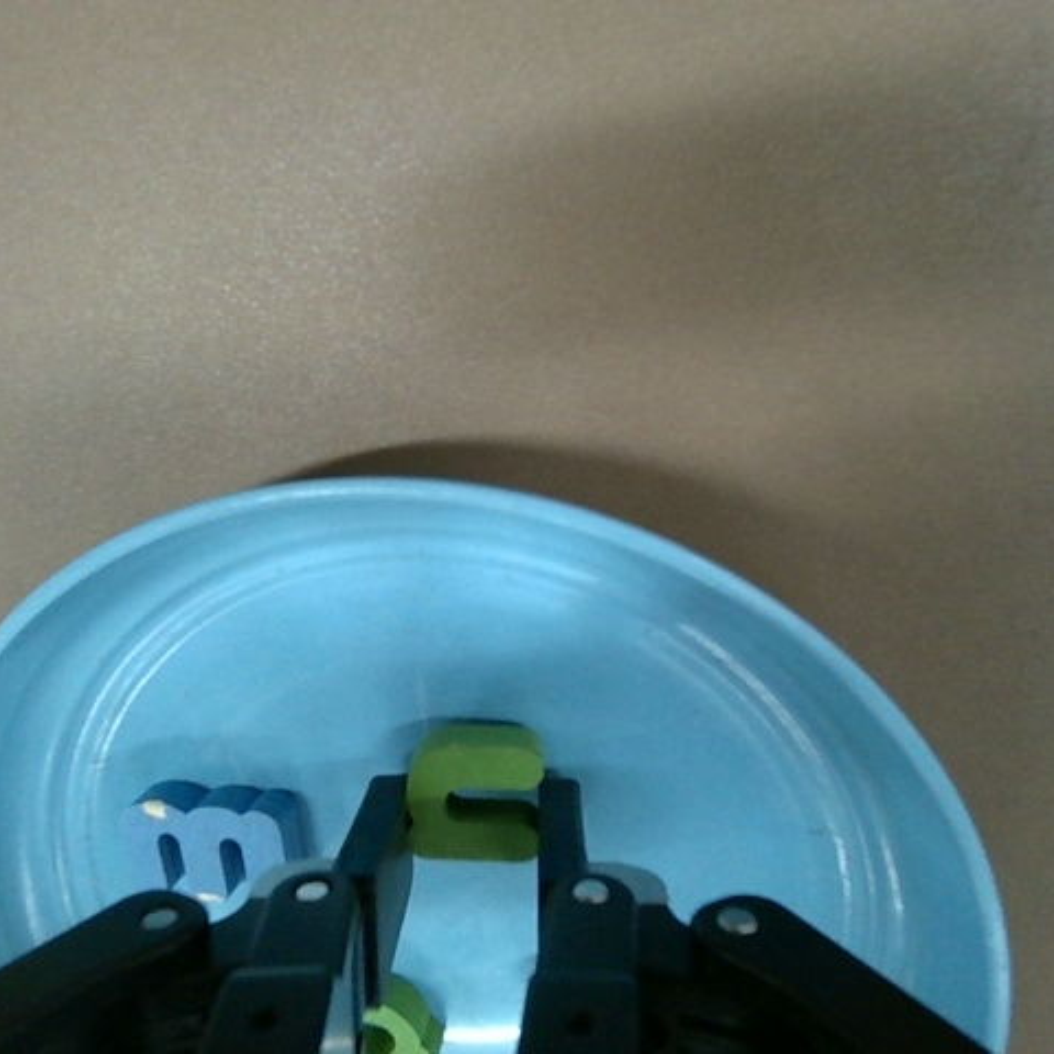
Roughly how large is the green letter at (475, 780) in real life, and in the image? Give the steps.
Physical size ~ 2.4 cm
Opposite edges: (471, 859), (479, 721)
Size in the image = sqrt((479 - 471)**2 + (859 - 721)**2) = 138 px
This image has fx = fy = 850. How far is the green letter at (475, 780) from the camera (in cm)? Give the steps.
Distance from the camera = focal length * physical size / size in the image = 850 * 2.4 / 138 = 14.8 cm
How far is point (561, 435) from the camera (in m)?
0.145
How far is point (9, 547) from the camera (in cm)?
16.7
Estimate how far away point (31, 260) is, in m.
0.147
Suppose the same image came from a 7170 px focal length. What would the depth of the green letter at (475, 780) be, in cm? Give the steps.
Distance from the camera = focal length * physical size / size in the image = 7170 * 2.4 / 138 = 124.7 cm
